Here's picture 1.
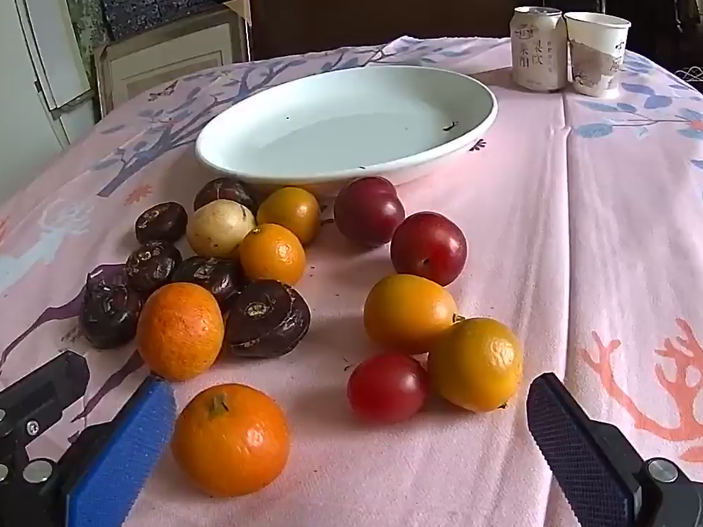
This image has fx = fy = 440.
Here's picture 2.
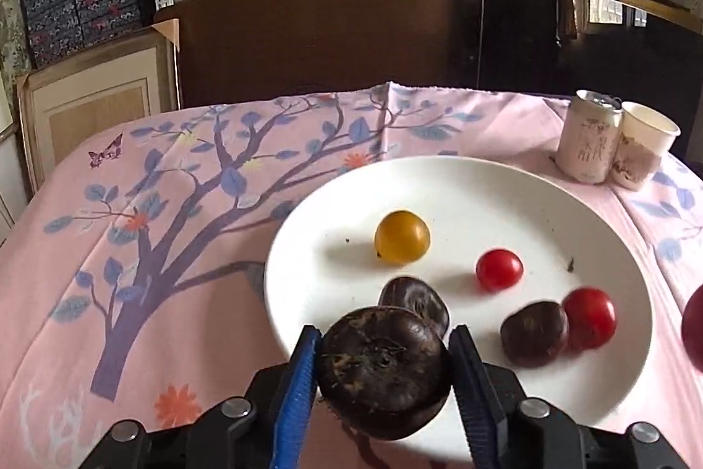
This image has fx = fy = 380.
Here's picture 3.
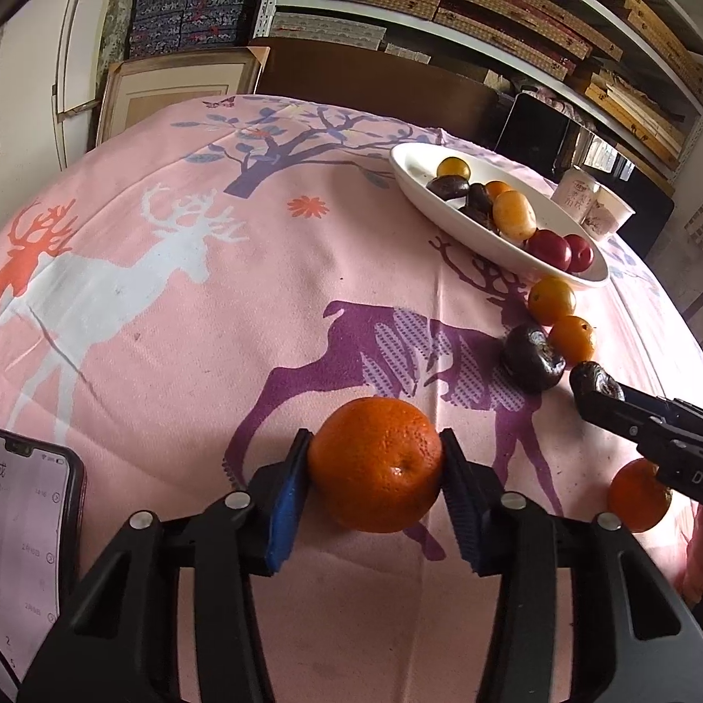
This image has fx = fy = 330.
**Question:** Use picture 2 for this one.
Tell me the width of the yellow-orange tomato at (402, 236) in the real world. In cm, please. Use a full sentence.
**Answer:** The span of the yellow-orange tomato at (402, 236) from edge to edge is 3.8 cm.

